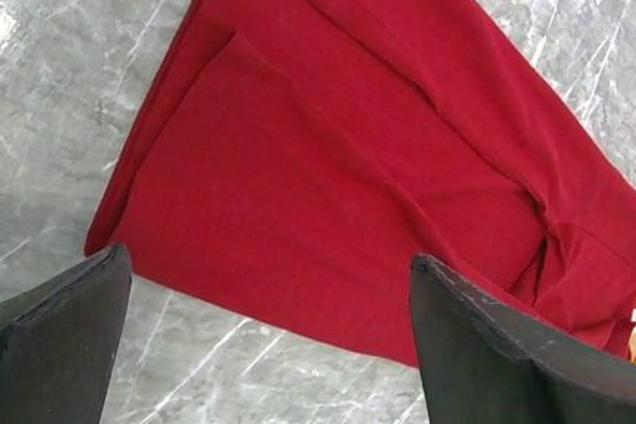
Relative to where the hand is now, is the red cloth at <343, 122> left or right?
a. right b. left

a

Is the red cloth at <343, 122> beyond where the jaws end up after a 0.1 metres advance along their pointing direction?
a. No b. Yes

b

